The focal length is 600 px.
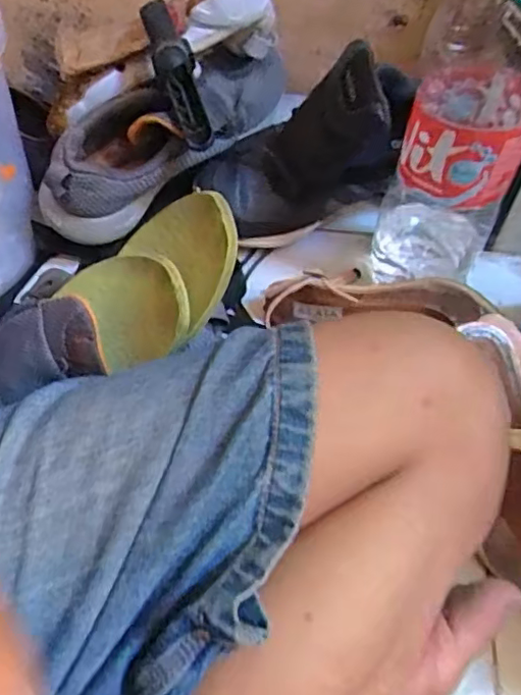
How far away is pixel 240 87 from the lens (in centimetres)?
59.9

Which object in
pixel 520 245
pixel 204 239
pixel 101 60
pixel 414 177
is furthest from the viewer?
pixel 520 245

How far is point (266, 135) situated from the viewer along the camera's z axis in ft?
1.827

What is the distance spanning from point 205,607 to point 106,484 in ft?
0.247

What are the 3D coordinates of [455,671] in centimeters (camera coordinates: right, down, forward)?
(10.2, 17.3, 34.9)

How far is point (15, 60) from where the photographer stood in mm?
658

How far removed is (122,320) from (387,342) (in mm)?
198

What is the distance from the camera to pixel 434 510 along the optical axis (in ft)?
1.013

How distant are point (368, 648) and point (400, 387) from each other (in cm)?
11.9

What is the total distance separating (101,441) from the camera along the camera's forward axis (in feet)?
0.975

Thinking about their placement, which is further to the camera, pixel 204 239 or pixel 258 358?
pixel 204 239

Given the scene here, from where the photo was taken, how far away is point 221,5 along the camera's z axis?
521mm

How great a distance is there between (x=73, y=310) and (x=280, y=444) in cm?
19.6

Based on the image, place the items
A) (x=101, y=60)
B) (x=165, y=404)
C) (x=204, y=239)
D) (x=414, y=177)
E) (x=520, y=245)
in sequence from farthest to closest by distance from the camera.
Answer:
(x=520, y=245), (x=101, y=60), (x=414, y=177), (x=204, y=239), (x=165, y=404)

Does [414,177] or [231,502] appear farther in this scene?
[414,177]

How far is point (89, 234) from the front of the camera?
21.25 inches

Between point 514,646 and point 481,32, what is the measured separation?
397 mm

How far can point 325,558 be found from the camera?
11.38 inches

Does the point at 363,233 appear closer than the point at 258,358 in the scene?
No

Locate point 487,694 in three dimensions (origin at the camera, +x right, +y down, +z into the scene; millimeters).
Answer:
(138, 215, 407)

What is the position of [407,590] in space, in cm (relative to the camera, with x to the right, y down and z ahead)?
(6.7, 11.4, 30.0)

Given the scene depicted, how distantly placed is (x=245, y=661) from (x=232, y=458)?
0.089 metres

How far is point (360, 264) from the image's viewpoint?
59.4 centimetres
